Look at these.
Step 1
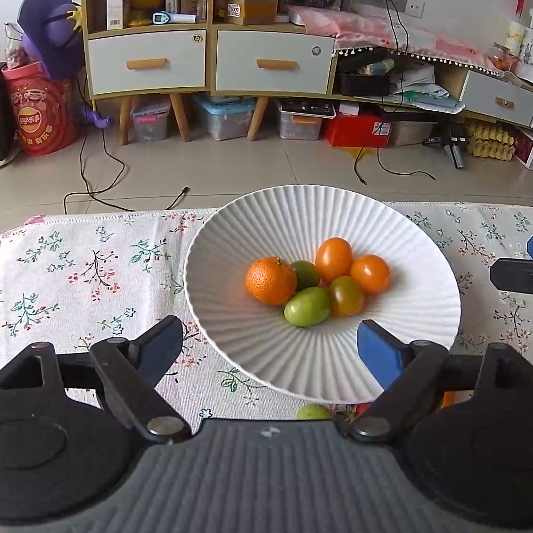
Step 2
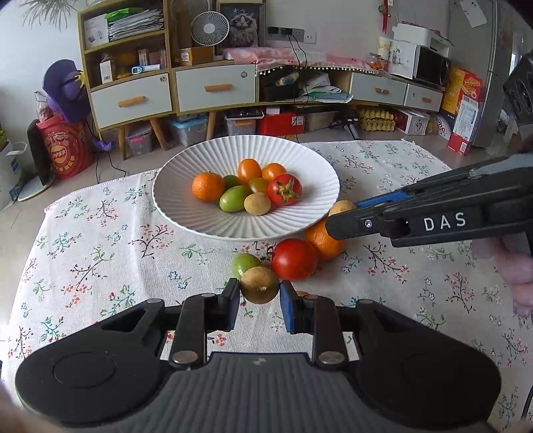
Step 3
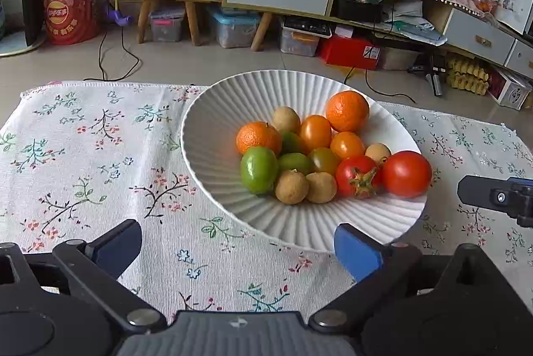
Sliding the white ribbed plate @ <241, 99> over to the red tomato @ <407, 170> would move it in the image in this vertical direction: down.
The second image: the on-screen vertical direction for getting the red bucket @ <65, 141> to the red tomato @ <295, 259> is down
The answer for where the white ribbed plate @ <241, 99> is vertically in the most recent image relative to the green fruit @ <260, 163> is up.
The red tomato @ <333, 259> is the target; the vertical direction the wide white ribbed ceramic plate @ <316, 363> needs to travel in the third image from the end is up.
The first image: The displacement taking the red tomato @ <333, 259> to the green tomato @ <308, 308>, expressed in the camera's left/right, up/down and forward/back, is 0.024 m left, 0.033 m down and 0.031 m back.
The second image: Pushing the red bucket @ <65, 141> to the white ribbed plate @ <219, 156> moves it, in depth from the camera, closer
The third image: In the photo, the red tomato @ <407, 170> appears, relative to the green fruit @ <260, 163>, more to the right.
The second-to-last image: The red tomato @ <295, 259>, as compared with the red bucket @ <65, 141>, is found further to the right in the image.
